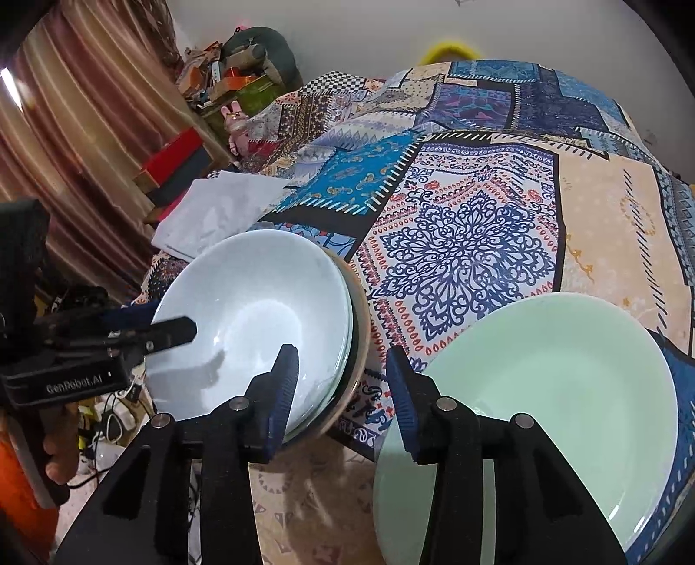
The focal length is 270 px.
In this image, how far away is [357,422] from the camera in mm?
153

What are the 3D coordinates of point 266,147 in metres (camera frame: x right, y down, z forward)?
(-0.257, -0.494, 0.821)

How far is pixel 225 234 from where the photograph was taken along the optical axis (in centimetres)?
60.0

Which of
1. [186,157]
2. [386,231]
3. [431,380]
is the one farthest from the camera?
[186,157]

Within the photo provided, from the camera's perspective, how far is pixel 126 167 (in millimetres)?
1038

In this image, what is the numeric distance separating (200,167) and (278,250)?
97.5cm

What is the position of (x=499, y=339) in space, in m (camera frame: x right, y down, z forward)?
(0.085, 0.027, 0.123)

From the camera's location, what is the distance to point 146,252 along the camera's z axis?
51.58 inches

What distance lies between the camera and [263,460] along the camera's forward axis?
64 millimetres

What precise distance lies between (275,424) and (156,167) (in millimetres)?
1008

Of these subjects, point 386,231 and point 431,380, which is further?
point 386,231

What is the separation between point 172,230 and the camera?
0.635 metres

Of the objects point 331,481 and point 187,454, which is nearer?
point 187,454

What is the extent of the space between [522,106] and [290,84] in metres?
1.386

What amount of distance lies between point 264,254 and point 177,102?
1.719 meters

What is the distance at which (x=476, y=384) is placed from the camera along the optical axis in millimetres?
122

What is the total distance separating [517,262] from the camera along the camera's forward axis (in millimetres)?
160
